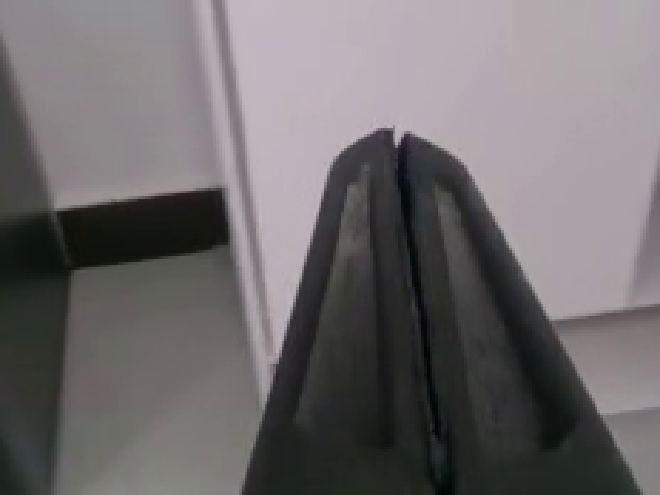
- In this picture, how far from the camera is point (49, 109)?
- 748 millimeters
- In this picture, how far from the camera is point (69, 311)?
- 824 millimeters
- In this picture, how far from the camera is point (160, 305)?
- 823 millimeters
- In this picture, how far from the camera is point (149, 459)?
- 703 millimeters
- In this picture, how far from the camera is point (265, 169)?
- 497 millimeters
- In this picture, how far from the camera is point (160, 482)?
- 688 millimeters
